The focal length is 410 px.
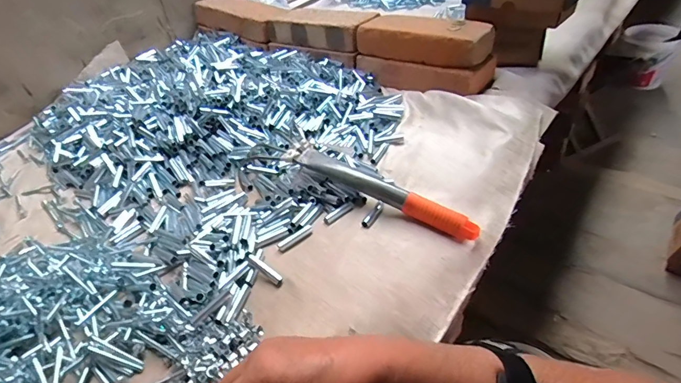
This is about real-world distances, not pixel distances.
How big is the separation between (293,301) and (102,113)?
1.840 ft

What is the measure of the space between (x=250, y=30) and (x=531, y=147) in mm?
657

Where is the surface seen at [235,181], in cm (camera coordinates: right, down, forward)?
(-15.3, -1.5, 58.1)

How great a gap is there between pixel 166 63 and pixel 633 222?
4.300ft

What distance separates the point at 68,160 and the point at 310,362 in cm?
60.8

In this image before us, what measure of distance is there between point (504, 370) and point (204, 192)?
0.437 meters

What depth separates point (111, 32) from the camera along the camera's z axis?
876 millimetres

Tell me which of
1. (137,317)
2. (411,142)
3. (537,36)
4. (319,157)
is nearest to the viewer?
(137,317)

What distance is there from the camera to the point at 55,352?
361mm

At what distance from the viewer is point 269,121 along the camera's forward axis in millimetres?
678

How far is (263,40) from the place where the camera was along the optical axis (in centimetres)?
93.5

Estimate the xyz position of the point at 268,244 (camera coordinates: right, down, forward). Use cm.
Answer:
(-8.4, 6.1, 46.8)

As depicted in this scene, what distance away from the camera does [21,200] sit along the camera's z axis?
592 millimetres

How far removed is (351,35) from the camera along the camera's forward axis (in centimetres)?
78.7

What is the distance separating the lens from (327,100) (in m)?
0.698

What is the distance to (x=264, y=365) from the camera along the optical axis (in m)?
0.271

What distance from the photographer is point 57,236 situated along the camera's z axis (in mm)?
527

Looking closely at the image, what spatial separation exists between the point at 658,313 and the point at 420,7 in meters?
0.984

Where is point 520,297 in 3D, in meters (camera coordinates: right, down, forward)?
(0.423, 0.252, 0.980)

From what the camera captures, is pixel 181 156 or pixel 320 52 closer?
pixel 181 156

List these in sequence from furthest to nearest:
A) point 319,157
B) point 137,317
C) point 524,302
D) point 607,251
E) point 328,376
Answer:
point 607,251
point 524,302
point 319,157
point 137,317
point 328,376

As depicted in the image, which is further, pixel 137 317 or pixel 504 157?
pixel 504 157
